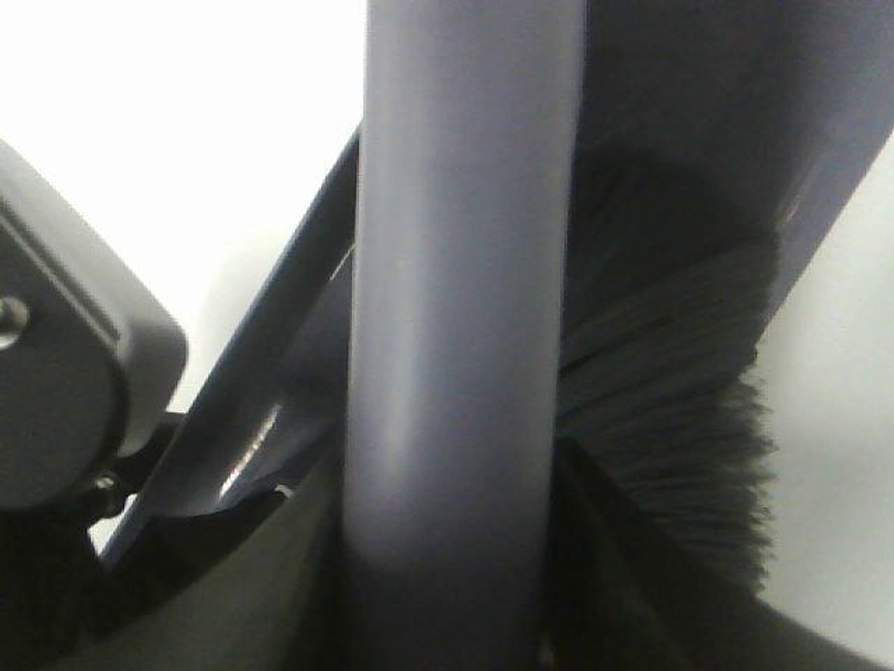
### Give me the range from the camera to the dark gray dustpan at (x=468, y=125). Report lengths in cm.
8.4 centimetres.

